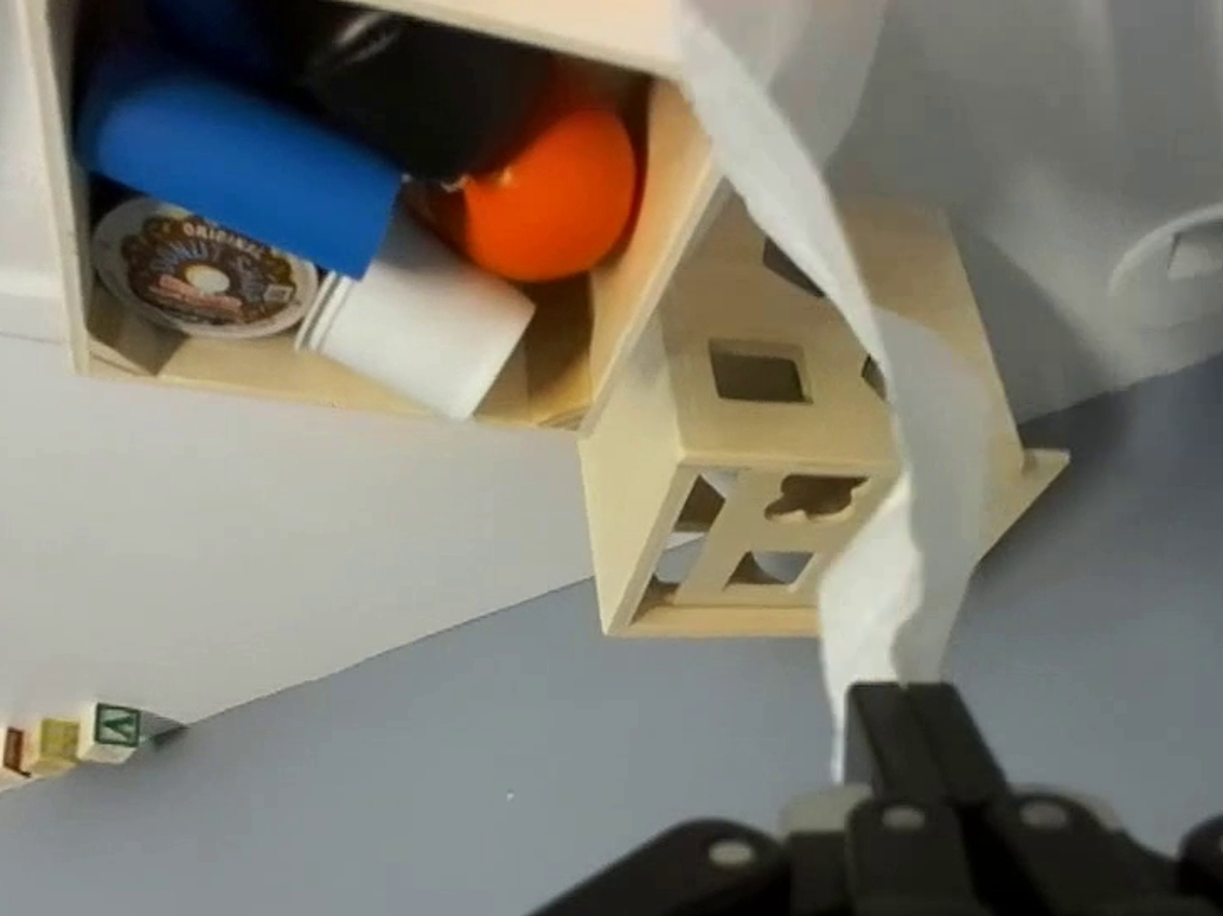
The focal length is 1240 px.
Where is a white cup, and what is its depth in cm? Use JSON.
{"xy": [421, 330], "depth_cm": 28.8}
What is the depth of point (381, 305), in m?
0.282
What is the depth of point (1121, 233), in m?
0.562
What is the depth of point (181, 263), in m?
0.278
